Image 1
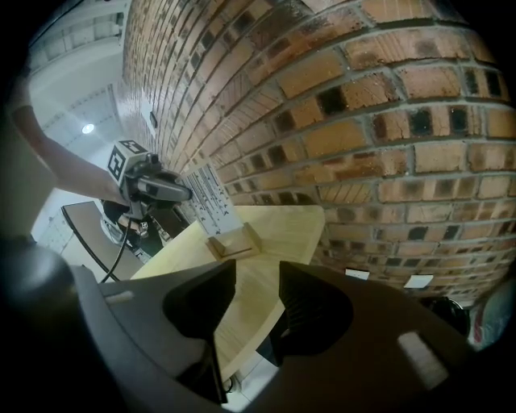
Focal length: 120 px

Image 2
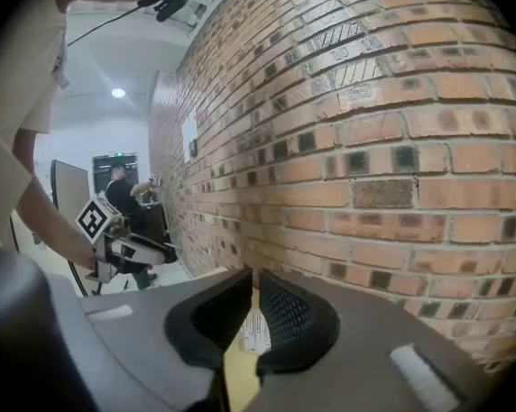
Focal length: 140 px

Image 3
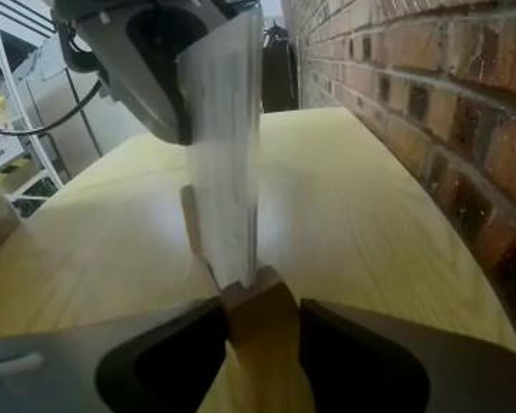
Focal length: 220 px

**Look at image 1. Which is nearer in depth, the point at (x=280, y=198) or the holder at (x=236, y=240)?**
holder at (x=236, y=240)

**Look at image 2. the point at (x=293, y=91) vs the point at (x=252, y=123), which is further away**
point at (x=252, y=123)

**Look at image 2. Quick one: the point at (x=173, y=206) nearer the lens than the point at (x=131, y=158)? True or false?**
true

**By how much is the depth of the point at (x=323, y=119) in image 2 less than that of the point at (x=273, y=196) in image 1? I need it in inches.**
5.0

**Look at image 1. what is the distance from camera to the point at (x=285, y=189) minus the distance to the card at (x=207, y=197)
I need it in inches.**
4.5

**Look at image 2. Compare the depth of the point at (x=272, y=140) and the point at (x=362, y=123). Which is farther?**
point at (x=272, y=140)

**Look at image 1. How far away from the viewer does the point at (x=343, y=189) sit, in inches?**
9.1

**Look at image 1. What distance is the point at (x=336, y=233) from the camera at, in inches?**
12.1

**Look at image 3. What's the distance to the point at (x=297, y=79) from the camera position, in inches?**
93.4

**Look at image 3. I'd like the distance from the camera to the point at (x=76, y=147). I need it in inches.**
132.6

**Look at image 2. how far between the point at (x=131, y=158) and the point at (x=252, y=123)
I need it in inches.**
249.6

